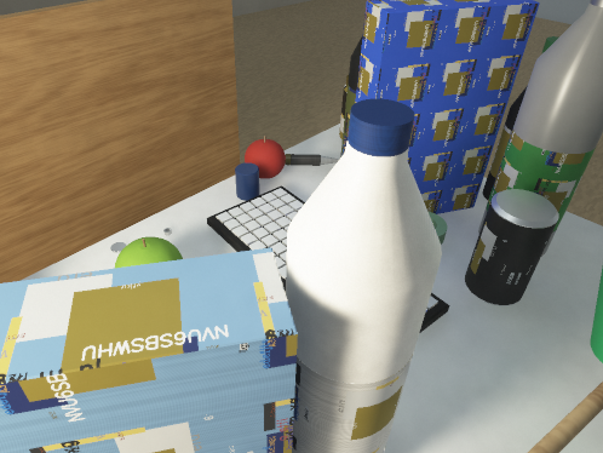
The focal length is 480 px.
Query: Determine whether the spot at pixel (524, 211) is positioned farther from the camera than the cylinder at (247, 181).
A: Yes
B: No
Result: B
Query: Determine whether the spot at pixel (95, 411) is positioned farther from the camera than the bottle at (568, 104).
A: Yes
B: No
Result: B
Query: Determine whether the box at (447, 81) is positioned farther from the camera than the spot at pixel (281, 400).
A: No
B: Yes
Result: B
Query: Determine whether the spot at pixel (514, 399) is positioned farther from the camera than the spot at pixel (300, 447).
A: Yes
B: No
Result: A
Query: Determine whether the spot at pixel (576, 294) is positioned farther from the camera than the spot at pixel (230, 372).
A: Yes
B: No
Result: A
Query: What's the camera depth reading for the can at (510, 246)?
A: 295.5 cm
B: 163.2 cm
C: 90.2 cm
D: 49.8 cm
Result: D
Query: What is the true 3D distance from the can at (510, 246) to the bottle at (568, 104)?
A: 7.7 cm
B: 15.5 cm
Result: B
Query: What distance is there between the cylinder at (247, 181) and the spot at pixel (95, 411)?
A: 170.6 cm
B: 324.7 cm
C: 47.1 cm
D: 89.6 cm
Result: C
